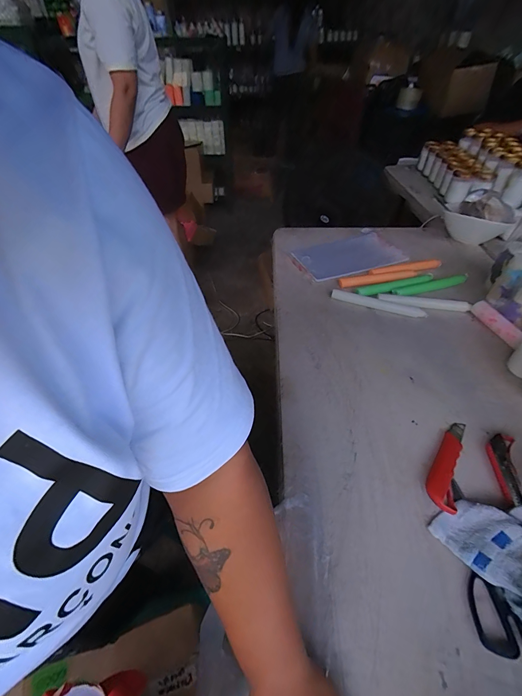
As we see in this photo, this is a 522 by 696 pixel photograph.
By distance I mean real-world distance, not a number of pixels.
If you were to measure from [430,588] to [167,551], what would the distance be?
78.9 cm

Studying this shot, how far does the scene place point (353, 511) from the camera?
42.4cm

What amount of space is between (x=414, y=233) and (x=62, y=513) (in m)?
1.138

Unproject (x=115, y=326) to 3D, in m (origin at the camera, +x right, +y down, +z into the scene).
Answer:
(-0.064, -0.009, 0.140)

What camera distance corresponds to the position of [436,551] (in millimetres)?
390

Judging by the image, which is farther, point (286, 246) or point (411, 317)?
point (286, 246)

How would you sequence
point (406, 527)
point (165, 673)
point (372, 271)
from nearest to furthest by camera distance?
point (406, 527) → point (165, 673) → point (372, 271)

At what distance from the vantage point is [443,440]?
0.496 metres

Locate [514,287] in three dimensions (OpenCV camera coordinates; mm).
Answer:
(542, -129, 684)

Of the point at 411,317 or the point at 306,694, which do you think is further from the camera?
the point at 411,317

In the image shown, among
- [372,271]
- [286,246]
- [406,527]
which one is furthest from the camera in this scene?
[286,246]

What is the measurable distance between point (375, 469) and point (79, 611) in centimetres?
39.5

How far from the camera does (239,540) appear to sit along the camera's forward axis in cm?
25.8

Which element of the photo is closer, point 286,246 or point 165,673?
point 165,673

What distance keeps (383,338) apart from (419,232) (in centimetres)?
55.1

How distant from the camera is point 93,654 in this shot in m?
0.516

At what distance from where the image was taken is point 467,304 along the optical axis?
0.706 m

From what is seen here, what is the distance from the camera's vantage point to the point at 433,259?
839 millimetres

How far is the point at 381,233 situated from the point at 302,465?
0.767m

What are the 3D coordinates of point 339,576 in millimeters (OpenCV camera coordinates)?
(91, 267, 373)

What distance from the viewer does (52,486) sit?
134mm

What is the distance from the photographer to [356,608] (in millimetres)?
354

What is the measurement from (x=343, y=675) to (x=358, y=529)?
5.38 inches
